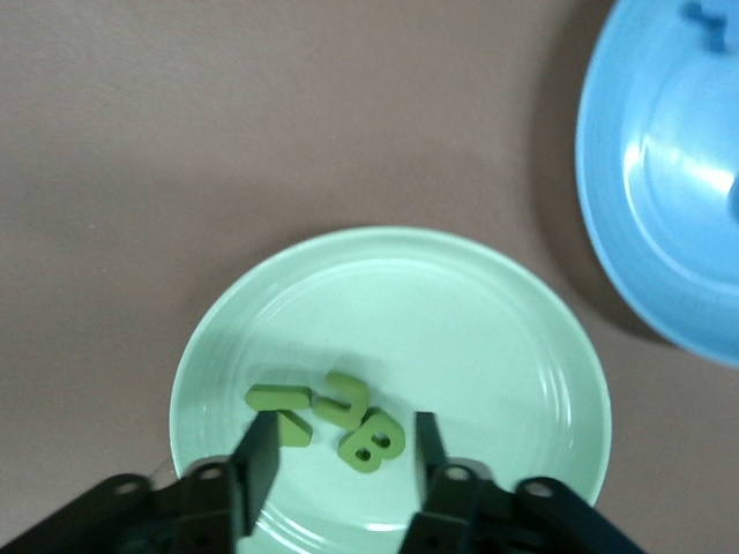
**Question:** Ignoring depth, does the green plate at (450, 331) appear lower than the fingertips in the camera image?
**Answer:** no

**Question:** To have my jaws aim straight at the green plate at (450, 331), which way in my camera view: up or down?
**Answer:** up

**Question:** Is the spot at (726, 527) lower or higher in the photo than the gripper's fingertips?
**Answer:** lower

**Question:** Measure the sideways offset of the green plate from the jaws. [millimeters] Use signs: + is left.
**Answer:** -46

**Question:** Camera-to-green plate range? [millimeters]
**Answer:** 208

